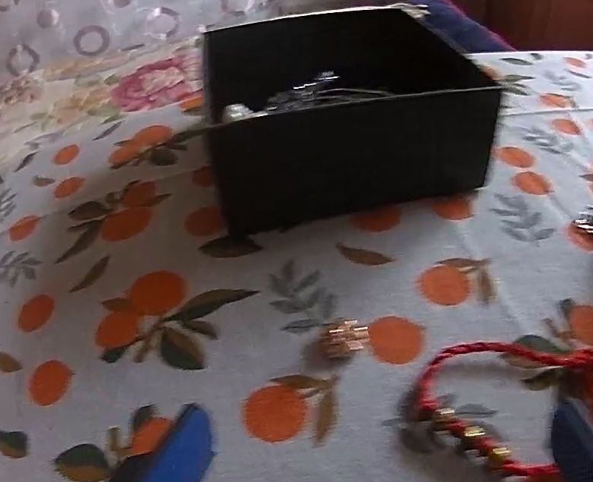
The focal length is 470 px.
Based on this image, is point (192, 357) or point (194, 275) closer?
point (192, 357)

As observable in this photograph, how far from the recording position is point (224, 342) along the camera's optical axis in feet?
0.551

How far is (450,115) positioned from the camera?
18.2 cm

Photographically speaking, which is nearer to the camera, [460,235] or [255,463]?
[255,463]

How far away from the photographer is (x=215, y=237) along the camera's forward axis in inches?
8.25

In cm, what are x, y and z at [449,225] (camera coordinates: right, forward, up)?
(6.7, 20.0, 0.7)

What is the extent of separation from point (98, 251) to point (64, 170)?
0.097 meters

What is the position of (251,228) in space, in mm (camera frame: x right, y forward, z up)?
(-20, 206, 5)

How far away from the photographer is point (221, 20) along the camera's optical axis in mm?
1911

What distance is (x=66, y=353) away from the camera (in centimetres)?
17.1

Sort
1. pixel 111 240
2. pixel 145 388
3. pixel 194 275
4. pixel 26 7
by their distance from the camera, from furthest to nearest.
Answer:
pixel 26 7, pixel 111 240, pixel 194 275, pixel 145 388

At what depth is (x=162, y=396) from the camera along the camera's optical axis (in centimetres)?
15.4

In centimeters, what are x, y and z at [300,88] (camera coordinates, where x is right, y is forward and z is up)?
(0.0, 23.5, 7.9)

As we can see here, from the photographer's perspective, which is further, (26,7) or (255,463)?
(26,7)

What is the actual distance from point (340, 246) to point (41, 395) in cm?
14.0

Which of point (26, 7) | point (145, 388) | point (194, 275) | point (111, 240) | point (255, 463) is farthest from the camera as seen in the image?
point (26, 7)

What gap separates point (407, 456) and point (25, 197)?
0.262 m

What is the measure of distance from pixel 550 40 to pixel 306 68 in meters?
1.570

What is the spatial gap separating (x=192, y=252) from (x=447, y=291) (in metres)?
0.110

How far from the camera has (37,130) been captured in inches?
36.47

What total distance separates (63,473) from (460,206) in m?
0.201

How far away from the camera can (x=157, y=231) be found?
0.716ft

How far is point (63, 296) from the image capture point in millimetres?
195
